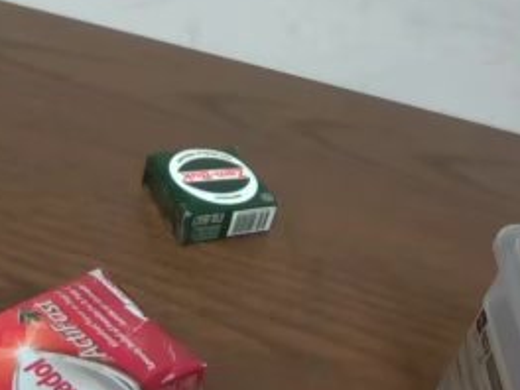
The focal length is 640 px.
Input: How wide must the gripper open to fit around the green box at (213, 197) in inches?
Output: 2.7in.
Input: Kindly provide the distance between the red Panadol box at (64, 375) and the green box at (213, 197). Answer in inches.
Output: 6.2in.
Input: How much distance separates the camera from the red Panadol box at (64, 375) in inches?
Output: 9.5in.
